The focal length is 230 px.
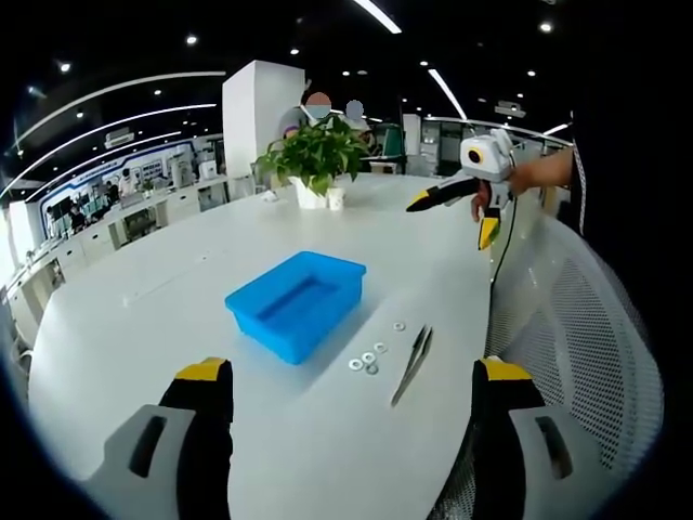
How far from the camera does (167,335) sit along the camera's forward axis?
252 mm

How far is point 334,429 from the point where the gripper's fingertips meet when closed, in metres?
0.108

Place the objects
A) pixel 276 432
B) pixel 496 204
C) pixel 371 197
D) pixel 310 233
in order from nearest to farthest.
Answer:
pixel 276 432
pixel 496 204
pixel 310 233
pixel 371 197

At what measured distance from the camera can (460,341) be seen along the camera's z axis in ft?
0.829

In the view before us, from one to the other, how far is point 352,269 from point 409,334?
0.402ft

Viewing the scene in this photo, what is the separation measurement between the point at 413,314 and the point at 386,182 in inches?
47.96

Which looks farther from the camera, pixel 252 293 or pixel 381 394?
pixel 252 293

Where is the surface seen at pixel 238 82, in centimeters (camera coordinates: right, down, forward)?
(-173.8, -277.4, 242.7)

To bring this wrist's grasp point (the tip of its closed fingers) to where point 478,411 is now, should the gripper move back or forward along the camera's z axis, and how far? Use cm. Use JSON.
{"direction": "back", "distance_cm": 5.1}

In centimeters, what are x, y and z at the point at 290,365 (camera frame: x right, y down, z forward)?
(-6.7, 11.8, 23.4)

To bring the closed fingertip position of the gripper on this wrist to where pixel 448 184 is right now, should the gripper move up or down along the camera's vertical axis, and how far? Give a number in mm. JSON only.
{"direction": "up", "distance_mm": 178}

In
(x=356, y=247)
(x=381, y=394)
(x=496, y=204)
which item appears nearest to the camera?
(x=381, y=394)

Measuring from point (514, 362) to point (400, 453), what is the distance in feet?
0.561

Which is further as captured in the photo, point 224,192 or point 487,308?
point 224,192

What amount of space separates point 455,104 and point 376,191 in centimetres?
461.9

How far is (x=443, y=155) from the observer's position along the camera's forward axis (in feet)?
15.477

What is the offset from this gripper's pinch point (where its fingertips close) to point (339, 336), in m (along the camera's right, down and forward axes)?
(-0.017, 0.036, 0.160)

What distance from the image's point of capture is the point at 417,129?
4.663m

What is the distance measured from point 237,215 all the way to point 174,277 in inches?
18.97

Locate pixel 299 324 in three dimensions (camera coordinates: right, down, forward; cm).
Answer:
(-5.1, 6.4, 22.0)

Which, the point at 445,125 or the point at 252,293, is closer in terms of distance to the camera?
the point at 252,293

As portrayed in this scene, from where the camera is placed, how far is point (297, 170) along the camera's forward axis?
2.245ft

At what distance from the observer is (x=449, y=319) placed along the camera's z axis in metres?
0.291

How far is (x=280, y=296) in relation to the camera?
340 mm

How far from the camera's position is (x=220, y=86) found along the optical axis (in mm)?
2792

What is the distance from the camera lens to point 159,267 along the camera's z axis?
445 millimetres

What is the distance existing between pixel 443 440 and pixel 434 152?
18.811 ft
